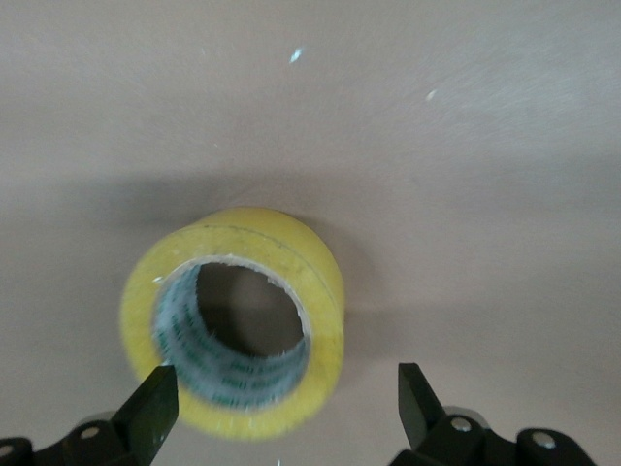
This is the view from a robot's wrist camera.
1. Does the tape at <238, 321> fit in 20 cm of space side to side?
yep
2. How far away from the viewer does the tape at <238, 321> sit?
23.2 cm
